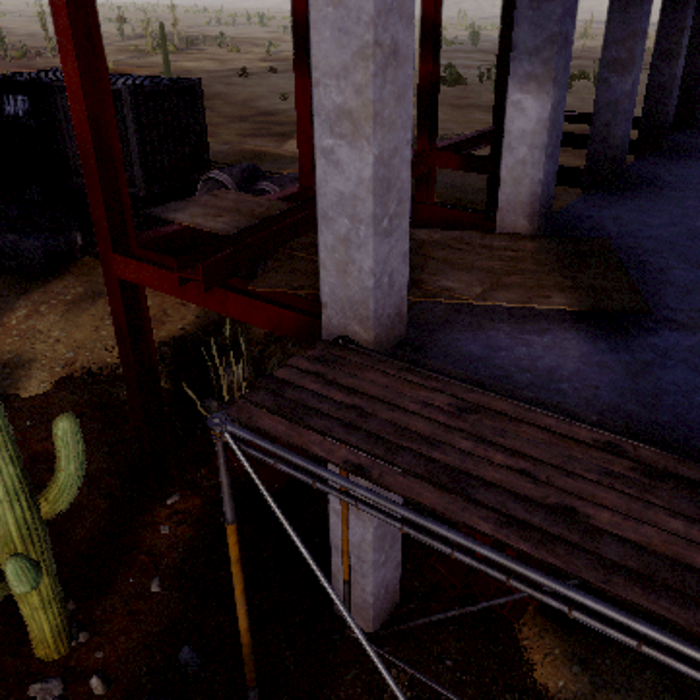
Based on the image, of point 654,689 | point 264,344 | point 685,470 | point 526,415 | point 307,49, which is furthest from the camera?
point 264,344

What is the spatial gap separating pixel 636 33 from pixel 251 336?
382 inches

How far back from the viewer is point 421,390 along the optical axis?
4933mm

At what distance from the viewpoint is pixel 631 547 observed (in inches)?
136

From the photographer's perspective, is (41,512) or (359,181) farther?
(41,512)

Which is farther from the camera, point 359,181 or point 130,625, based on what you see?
point 130,625

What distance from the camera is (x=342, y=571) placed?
24.8ft

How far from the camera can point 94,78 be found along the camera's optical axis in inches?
287

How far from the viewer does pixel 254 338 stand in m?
14.1

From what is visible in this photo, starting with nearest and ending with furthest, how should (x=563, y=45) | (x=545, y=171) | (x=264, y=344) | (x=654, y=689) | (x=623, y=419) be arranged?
(x=623, y=419) → (x=654, y=689) → (x=563, y=45) → (x=545, y=171) → (x=264, y=344)

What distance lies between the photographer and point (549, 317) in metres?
6.57

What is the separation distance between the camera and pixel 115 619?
26.2 feet

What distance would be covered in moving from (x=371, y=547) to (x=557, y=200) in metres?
18.4

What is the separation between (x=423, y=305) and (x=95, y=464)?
670cm

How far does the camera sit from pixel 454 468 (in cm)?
412

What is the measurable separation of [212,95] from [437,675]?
75.0 metres

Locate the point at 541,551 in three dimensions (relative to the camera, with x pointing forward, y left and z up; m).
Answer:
(3.49, -1.08, -1.11)

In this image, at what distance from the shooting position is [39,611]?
23.5 ft

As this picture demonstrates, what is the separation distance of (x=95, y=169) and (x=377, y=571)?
5804mm

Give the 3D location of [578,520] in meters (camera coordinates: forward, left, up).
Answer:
(3.68, -1.36, -1.00)

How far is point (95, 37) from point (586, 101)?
73.1 meters

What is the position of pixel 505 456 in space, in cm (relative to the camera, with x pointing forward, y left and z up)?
(417, -105, -70)

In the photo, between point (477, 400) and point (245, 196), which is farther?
point (245, 196)
